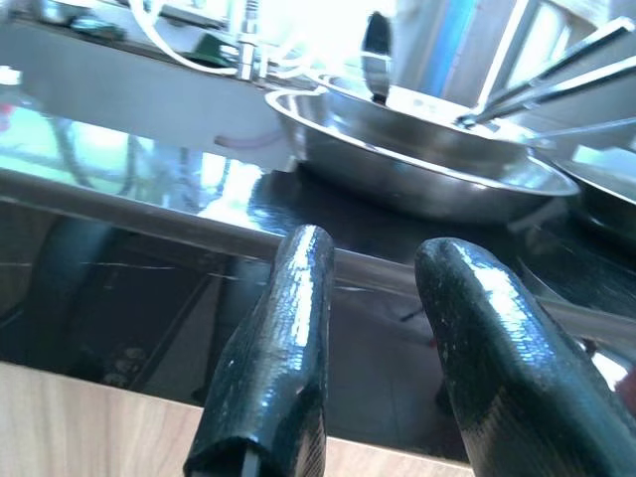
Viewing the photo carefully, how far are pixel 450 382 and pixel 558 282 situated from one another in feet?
0.516

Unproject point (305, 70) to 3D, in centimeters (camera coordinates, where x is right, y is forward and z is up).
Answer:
(-2.0, 56.7, 23.0)

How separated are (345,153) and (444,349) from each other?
0.446ft

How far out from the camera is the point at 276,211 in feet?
0.627

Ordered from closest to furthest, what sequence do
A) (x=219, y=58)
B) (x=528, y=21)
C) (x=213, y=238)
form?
(x=213, y=238)
(x=528, y=21)
(x=219, y=58)

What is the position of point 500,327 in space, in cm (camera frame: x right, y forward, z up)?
(2.8, 6.2, -1.5)

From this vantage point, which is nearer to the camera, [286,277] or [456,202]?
[286,277]

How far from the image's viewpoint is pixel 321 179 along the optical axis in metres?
0.231

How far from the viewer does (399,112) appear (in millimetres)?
242

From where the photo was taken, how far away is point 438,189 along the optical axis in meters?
0.189

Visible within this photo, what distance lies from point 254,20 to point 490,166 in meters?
0.468

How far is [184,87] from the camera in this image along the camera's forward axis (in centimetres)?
57.7

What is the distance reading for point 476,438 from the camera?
6.6 cm

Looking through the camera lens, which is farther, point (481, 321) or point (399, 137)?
point (399, 137)

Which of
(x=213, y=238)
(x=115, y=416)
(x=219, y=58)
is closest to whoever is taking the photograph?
(x=213, y=238)

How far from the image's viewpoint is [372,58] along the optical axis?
25.3cm

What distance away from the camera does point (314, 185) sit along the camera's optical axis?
0.230m

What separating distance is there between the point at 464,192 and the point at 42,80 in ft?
2.116

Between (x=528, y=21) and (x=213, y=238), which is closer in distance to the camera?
(x=213, y=238)

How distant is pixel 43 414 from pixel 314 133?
0.223 meters

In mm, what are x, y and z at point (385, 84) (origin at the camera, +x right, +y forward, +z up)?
(42, 261, 96)

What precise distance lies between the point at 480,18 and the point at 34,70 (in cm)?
59.7

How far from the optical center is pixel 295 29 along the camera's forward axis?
58.3 centimetres
